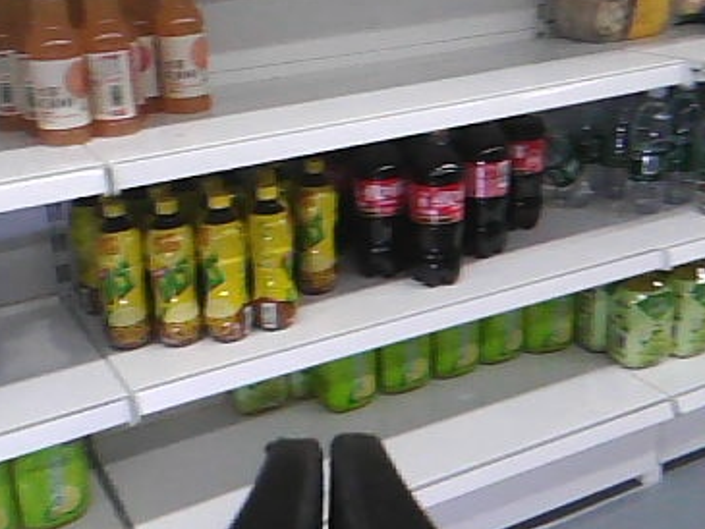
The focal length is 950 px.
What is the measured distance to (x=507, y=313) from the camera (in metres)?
1.708

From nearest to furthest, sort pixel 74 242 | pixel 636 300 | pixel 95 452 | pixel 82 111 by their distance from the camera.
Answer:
1. pixel 82 111
2. pixel 74 242
3. pixel 95 452
4. pixel 636 300

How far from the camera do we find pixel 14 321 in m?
1.388

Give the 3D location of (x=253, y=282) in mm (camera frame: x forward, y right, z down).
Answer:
(1325, -139, 26)

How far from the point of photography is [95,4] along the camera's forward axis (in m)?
1.153

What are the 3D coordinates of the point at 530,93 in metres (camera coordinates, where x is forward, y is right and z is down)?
(1.341, 0.244, -0.237)

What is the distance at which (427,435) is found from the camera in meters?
1.552

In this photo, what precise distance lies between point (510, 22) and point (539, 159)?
27.4cm

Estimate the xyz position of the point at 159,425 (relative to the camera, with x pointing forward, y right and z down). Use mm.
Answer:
(1574, -321, 268)

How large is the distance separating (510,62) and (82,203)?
2.292ft

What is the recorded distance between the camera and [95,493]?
4.665ft

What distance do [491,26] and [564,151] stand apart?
262 millimetres

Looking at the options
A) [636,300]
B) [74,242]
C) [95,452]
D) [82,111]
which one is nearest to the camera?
[82,111]

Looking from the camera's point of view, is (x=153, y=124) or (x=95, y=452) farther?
(x=95, y=452)

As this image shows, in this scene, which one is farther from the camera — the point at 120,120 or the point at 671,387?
the point at 671,387

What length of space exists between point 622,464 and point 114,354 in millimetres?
889

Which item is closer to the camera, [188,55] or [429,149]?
[188,55]

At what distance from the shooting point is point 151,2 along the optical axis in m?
1.253

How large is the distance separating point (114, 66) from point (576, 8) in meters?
0.852

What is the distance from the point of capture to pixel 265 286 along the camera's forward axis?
1.311m

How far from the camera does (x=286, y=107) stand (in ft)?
4.329

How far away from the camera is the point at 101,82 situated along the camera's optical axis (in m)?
1.169

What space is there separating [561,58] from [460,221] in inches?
12.89
